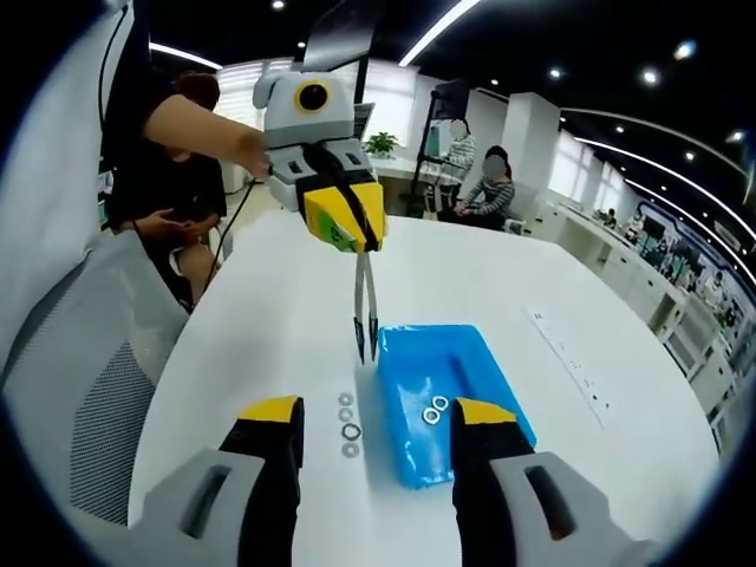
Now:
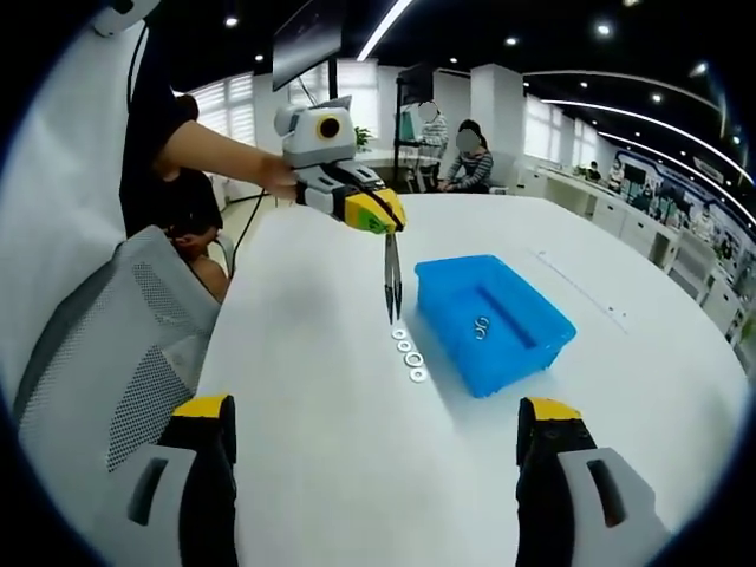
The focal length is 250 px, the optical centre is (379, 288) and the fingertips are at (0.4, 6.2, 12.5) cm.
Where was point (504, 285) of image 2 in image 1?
[477, 364]
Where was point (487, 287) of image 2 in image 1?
[460, 358]
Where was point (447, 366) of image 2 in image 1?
[384, 447]
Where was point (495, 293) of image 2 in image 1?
[467, 369]
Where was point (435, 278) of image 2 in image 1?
[400, 343]
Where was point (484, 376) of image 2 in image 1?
[420, 468]
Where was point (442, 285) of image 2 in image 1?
[407, 351]
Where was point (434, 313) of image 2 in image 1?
[389, 382]
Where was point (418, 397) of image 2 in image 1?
[344, 473]
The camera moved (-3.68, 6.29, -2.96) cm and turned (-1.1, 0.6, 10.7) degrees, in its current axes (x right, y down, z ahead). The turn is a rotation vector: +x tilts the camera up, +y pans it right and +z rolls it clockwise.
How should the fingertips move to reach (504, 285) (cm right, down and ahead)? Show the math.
In image 1: (477, 364)
Lens distortion: too large to triangulate
Depth by eye ≈ 29.2 cm
Right of the camera ≈ 16.1 cm
Down from the camera ≈ -0.4 cm
Offset = (right, down, depth) − fingertips = (16.1, -0.4, 29.2) − (0.4, 6.2, 12.5) = (15.7, -6.6, 16.7) cm
Between the fingers? no
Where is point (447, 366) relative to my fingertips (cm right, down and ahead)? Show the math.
In image 1: (384, 447)
Lens distortion: too large to triangulate
Depth by eye ≈ 22.9 cm
Right of the camera ≈ 6.6 cm
Down from the camera ≈ 7.6 cm
Offset = (right, down, depth) − fingertips = (6.6, 7.6, 22.9) − (0.4, 6.2, 12.5) = (6.2, 1.4, 10.4) cm
Between the fingers? no
